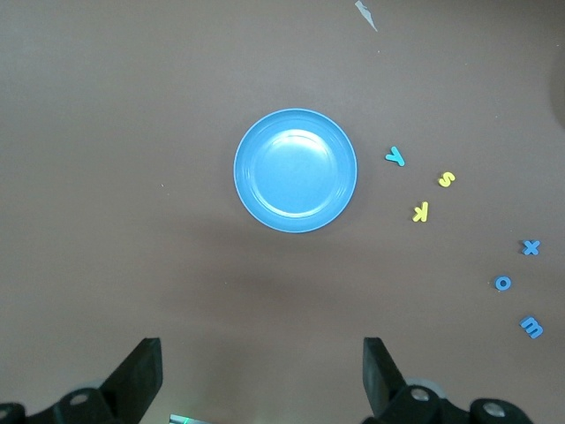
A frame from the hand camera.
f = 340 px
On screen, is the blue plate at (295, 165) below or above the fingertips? Above.
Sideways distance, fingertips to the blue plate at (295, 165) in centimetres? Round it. Right 3 cm.
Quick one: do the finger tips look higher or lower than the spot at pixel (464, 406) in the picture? Higher.
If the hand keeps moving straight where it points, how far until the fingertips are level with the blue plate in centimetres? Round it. Around 41 cm.
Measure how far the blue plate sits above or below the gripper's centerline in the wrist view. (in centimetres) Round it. Up 11 cm.
